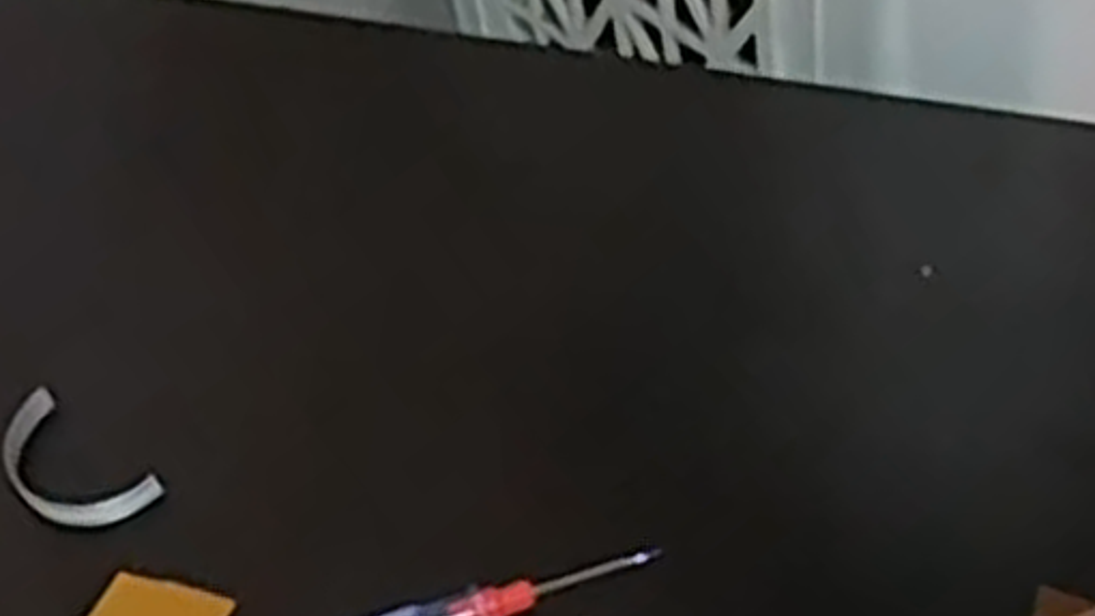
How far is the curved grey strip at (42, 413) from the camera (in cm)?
51.4
